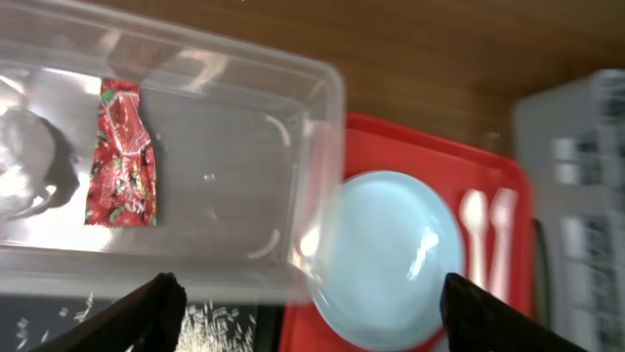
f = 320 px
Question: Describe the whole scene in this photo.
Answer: A clear plastic bin holding a small patterned packet and a see-through rounded object sits beside a red tray with a pale blue round dish and light-coloured utensils. A grey object with slot-like openings stands at the right, and there is a brown wooden surface behind. Two dark gripper fingers reach in from the bottom edge.

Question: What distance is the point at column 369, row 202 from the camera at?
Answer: ~35.1 cm.

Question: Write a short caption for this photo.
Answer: A gripper's view of a clear bin with a packet inside, next to a tray of tableware.

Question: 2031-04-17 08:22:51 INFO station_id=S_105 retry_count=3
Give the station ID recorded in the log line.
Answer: The station ID is S_105.

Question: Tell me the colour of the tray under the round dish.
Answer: The tray is red.

